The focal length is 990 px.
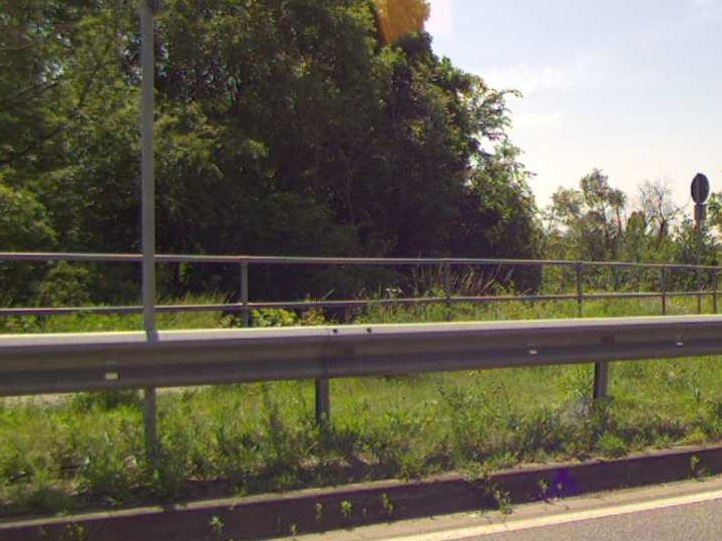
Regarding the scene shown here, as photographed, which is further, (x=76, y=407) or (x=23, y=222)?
(x=23, y=222)

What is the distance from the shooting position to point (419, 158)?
29.0 m

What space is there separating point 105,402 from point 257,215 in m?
14.1

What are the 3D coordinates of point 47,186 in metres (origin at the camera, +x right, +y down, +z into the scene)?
(-5.81, -1.56, 20.00)

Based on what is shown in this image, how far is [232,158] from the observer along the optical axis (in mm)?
20543

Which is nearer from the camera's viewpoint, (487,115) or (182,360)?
(182,360)

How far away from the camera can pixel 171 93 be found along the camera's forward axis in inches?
909

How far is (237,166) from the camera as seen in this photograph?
75.9 feet

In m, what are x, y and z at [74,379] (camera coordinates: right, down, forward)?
(-1.43, 0.53, 5.41)

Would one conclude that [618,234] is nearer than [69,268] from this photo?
No

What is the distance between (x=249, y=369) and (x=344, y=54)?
59.2 feet

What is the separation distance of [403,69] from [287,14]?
21.5 feet

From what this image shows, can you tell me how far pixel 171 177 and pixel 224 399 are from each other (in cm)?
1210

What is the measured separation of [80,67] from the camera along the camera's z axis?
21.1 m

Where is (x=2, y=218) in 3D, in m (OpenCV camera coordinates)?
(-5.90, -0.86, 17.87)

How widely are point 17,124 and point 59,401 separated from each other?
14521 millimetres

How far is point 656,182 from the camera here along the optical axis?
71.5m

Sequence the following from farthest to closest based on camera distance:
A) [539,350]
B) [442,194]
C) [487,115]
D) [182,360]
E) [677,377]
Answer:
[487,115]
[442,194]
[677,377]
[539,350]
[182,360]

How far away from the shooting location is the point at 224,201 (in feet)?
70.6

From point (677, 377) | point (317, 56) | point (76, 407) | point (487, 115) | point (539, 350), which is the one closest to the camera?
point (539, 350)

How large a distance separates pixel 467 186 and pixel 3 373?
2501 cm

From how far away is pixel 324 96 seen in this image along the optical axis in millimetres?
21561

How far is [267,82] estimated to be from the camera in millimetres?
21060
